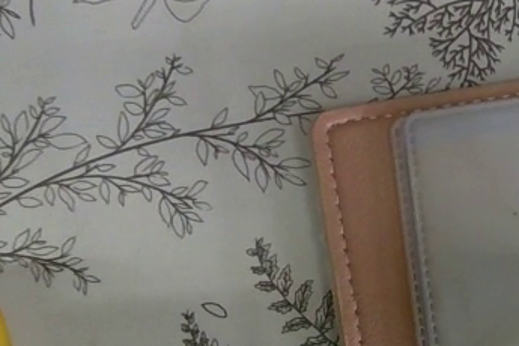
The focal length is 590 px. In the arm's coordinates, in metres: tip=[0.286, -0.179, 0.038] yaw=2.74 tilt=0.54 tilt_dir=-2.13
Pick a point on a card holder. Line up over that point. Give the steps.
Card holder: at (405, 170)
Where the gripper would land: (287, 294)
Offset right in the picture ≈ 0.024 m
Offset up in the picture ≈ 0.024 m
Picture right, in the arm's axes = (cos(yaw), sin(yaw)) = (cos(2.74), sin(2.74)) = (-0.920, 0.391)
Picture up, in the arm's axes = (-sin(yaw), cos(yaw)) = (-0.391, -0.920)
Move = offset right × picture right + offset up × picture up = 0.024 × (-0.920, 0.391) + 0.024 × (-0.391, -0.920) = (-0.031, -0.013) m
Target = tip + move = (0.286, -0.179) + (-0.031, -0.013) = (0.255, -0.192) m
Length of the move = √((-0.031)² + (-0.013)²) = 0.034 m
Lined up before the move (within 0.02 m)? 0.034 ≥ 0.02, so no
